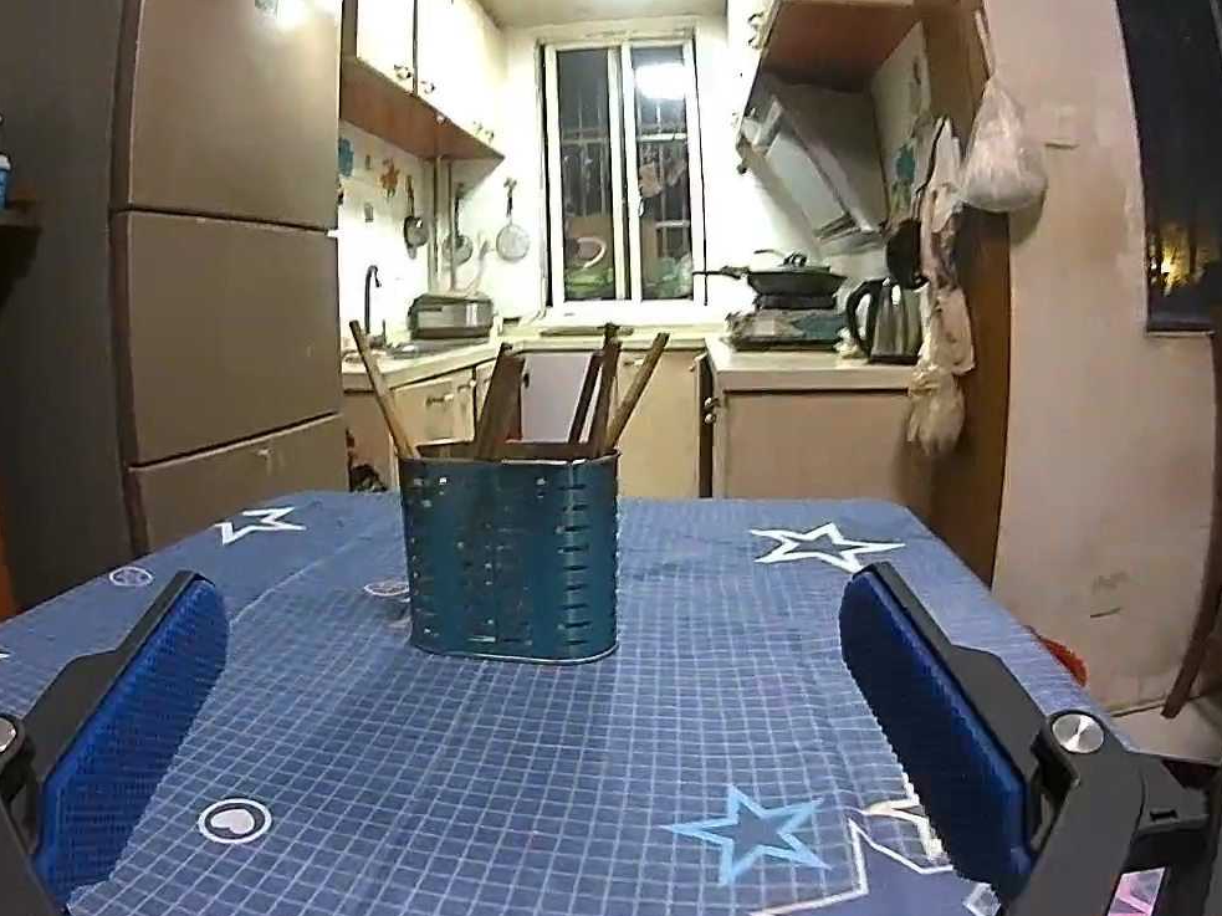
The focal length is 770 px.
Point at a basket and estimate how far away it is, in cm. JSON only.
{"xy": [509, 542], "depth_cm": 47.8}
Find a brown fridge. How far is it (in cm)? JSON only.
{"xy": [149, 37], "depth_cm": 91.1}
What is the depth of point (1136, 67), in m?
1.21
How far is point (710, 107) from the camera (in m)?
3.52
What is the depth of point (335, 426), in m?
1.41
